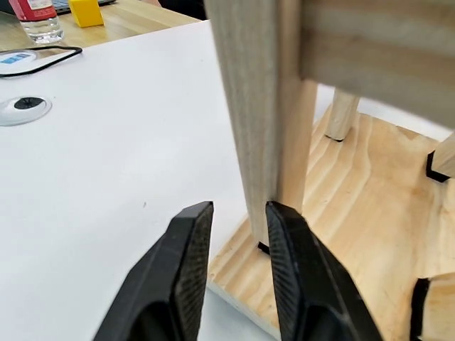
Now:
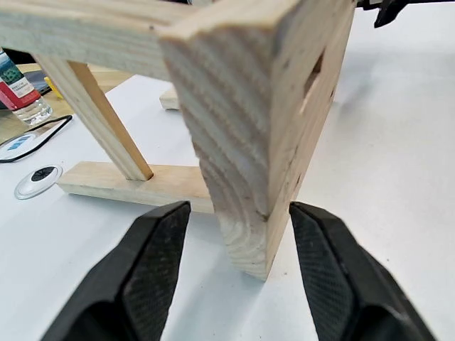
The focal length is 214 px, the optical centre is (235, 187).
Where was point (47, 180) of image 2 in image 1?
[31, 112]
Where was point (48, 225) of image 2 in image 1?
[16, 166]
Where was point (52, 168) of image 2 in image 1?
[41, 101]
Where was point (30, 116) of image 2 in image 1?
[38, 33]
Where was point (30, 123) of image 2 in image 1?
[35, 41]
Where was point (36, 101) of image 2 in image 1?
[50, 19]
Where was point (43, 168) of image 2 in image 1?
[30, 97]
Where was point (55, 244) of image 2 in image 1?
[16, 191]
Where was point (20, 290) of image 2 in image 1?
out of view
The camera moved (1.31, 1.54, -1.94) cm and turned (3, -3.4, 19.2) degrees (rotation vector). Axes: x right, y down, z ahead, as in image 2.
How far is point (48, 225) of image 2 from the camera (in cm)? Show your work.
In image 1: (16, 166)
Lens distortion: small
Without the rotation = (16, 166) rotated by (-3, 3.4, -19.2) degrees = (46, 245)
Parallax in y = 245 − 225 = 20 px
Pixels from centre = 245 − 187 = 58 px
Depth = (focal length × move down − pixels from centre × move ahead) / parallax = (214 × 1.54 − 58 × (-1.94)) / 20 = (329.56 − (-112.52)) / 20 = 442.08 / 20 = 22.1 cm
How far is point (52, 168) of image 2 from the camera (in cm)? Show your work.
In image 1: (41, 101)
Lens distortion: small
Without the rotation = (41, 101) rotated by (-3, 3.4, -19.2) degrees = (51, 179)
Parallax in y = 179 − 168 = 11 px
Pixels from centre = 179 − 187 = -8 px
Depth = (focal length × move down − pixels from centre × move ahead) / parallax = (214 × 1.54 − (-8) × (-1.94)) / 11 = (329.56 − 15.52) / 11 = 314.04 / 11 = 28.5 cm
